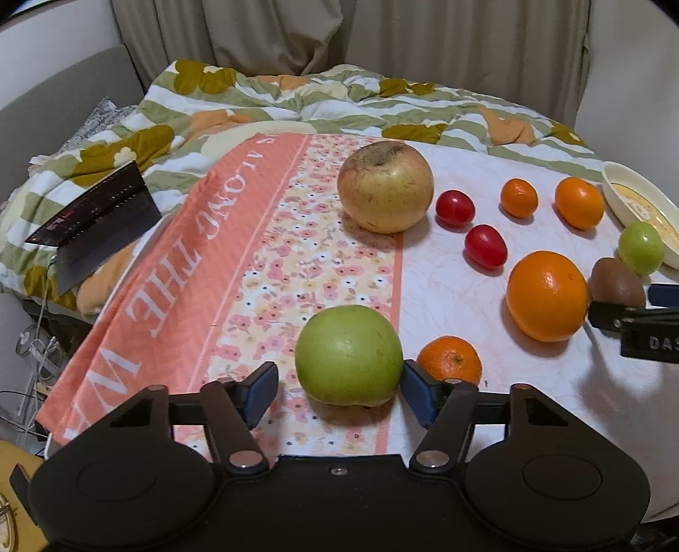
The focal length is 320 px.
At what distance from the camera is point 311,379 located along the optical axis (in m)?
0.13

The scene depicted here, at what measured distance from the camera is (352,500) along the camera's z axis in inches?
2.01

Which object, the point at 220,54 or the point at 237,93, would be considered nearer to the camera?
the point at 237,93

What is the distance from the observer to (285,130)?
26.88 inches

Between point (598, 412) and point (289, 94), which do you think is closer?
point (598, 412)

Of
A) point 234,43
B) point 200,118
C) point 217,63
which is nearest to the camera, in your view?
point 200,118

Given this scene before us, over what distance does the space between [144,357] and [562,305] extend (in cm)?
24.5

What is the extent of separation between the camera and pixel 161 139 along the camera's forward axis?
2.374ft

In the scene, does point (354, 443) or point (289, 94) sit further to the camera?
point (289, 94)

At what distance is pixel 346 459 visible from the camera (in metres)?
0.06

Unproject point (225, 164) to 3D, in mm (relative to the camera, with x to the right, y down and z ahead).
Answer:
(-117, -137, 293)

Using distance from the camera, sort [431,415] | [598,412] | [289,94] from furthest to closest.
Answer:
1. [289,94]
2. [598,412]
3. [431,415]

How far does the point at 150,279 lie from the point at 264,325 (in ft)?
0.27

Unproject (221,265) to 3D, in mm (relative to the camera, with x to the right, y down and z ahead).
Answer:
(-87, -23, 224)

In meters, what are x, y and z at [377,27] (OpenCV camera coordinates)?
(0.165, -1.132, 0.965)

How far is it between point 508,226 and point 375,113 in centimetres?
74.1

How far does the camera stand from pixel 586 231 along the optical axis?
249mm

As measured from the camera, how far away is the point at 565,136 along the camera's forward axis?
31.67 inches

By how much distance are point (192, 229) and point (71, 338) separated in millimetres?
795

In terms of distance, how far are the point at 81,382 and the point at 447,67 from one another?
5.089 ft

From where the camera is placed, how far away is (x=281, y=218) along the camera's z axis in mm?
255

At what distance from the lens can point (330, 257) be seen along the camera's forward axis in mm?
227

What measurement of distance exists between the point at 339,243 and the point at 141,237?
0.51 m
